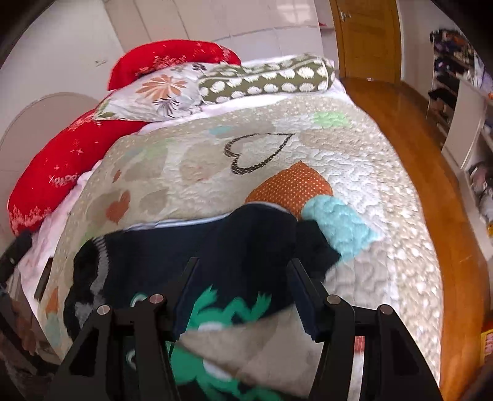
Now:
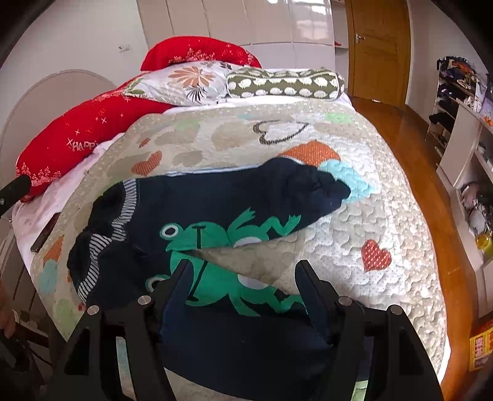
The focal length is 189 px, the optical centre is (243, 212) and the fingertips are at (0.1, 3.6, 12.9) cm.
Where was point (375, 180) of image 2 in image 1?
[379, 218]
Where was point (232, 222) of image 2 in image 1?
[193, 302]
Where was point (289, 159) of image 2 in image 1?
[263, 204]
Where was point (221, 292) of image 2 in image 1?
[188, 375]
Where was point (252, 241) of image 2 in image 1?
[215, 328]
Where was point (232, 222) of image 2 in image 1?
[193, 303]
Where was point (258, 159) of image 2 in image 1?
[227, 201]
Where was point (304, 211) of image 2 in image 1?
[276, 289]
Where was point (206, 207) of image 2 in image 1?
[168, 279]
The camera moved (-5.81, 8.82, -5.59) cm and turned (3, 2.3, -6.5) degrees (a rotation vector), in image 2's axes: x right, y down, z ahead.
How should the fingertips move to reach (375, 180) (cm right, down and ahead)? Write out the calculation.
Match in image 1: (379, 218)
Lens distortion: too large to triangulate
Depth by eye ≈ 24.9 cm
Right of the camera ≈ 21.4 cm
Down from the camera ≈ -5.2 cm
From the fingertips = (right, down, depth) - fingertips = (21.4, -5.2, 24.9) - (0.1, 3.6, 12.9) = (21.3, -8.8, 12.0) cm
Is that point where the fingertips would close? no
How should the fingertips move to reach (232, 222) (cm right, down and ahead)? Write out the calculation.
Match in image 1: (193, 302)
Lens distortion: too large to triangulate
Depth by eye ≈ 23.0 cm
Right of the camera = (x - centre x) * depth / focal length = (232 - 243) * 23.0 / 189 = -1.3 cm
Down from the camera = (y - centre y) * depth / focal length = (222 - 212) * 23.0 / 189 = 1.2 cm
From the fingertips = (right, down, depth) - fingertips = (-1.3, 1.2, 23.0) - (0.1, 3.6, 12.9) = (-1.4, -2.4, 10.1) cm
Is that point where the fingertips would close? no
